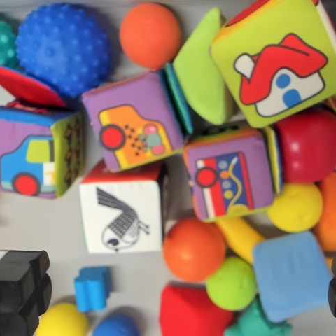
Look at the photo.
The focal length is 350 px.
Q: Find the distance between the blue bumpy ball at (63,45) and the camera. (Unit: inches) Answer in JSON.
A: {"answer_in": 12.4}
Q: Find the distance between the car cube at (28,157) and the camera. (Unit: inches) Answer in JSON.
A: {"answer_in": 13.5}
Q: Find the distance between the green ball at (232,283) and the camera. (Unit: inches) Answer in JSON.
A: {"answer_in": 15.6}
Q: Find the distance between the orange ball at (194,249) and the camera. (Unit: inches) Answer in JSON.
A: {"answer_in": 14.9}
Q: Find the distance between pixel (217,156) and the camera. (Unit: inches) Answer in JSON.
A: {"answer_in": 13.2}
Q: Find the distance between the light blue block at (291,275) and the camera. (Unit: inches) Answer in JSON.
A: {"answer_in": 14.5}
